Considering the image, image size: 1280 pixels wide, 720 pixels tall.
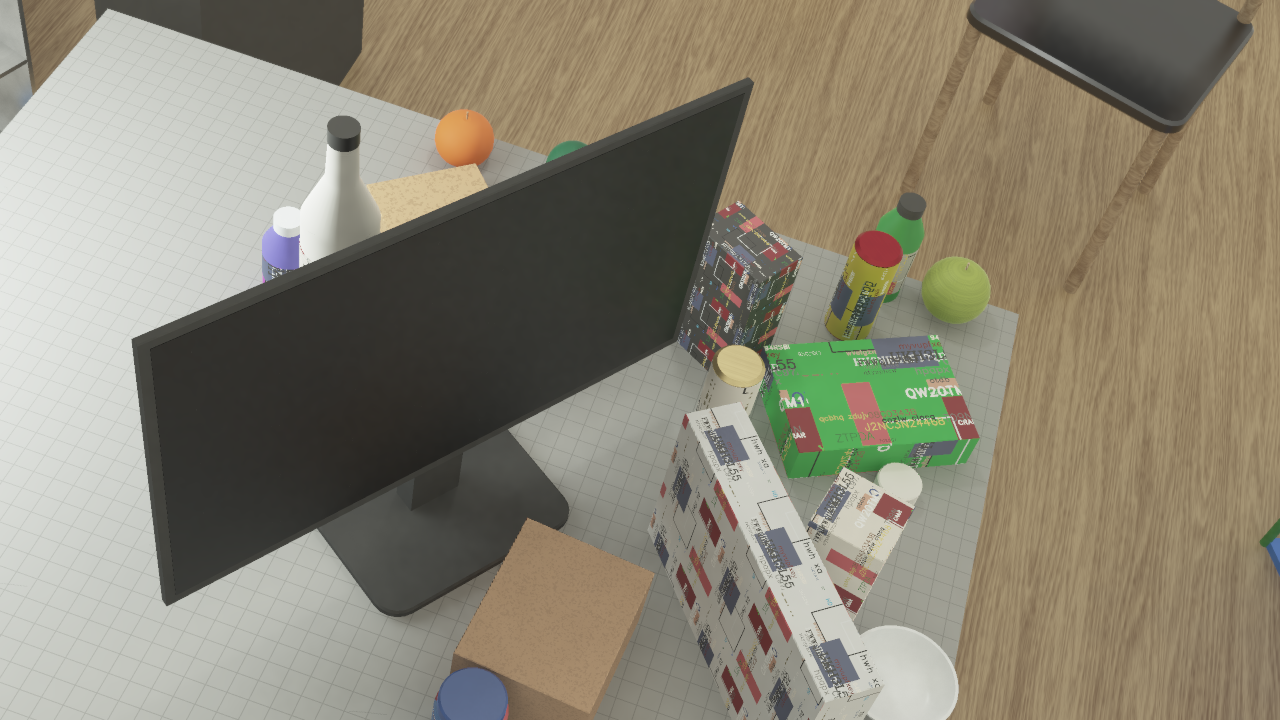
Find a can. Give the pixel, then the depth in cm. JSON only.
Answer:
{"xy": [863, 285], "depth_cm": 170.7}

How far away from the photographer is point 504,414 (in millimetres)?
1497

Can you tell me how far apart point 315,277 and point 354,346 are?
0.108m

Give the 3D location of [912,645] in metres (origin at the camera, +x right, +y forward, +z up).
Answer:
(0.261, 1.532, -0.274)

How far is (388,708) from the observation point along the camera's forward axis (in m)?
1.416

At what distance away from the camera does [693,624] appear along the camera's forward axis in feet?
4.959

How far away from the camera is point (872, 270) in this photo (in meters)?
1.688

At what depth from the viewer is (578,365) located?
1524 mm

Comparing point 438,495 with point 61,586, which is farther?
point 438,495

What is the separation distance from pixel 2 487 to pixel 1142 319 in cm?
228.2

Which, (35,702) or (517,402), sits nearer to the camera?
(35,702)

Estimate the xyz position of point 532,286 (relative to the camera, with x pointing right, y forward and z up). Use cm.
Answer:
(-9.2, 136.3, 6.3)

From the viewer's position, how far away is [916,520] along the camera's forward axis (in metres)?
1.645

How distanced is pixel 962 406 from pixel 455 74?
1.809 meters

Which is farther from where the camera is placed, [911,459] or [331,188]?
[911,459]

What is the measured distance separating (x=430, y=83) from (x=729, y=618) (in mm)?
2003

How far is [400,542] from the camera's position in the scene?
1513 mm

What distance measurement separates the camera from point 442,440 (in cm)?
145.4
